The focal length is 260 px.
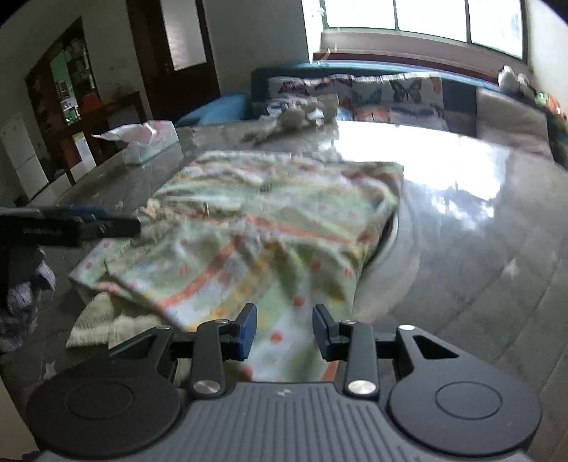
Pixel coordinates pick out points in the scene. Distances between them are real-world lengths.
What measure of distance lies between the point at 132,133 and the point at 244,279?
1.601 feet

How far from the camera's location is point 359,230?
25.8 cm

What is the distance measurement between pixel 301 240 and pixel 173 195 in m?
0.218

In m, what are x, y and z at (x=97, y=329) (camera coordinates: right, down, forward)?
(-0.156, 0.069, 0.173)

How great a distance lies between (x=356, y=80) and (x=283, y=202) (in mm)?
1497

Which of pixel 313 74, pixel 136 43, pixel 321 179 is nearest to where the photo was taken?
pixel 321 179

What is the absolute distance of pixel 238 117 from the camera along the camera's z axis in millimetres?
1565

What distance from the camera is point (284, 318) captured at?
7.24 inches

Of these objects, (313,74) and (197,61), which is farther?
(197,61)

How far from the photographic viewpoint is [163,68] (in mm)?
2039

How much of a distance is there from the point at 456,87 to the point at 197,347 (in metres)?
1.890

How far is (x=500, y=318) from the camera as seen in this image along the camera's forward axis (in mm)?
158

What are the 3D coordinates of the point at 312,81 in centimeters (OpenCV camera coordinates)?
(18.7, -105.7, 145.6)

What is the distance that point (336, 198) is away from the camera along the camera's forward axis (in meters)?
0.305

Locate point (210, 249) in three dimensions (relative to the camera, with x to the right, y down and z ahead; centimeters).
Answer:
(-6.7, 0.3, 23.9)

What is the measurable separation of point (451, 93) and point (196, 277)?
5.945 feet

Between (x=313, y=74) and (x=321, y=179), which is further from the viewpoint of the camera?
(x=313, y=74)

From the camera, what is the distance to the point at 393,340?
8.2 centimetres

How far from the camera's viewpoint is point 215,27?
58.15 inches

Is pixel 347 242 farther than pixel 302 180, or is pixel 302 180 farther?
pixel 302 180

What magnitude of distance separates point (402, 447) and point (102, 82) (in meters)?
3.378

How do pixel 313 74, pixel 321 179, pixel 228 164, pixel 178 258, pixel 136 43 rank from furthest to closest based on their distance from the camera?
1. pixel 136 43
2. pixel 313 74
3. pixel 228 164
4. pixel 321 179
5. pixel 178 258

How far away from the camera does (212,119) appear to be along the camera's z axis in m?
1.337
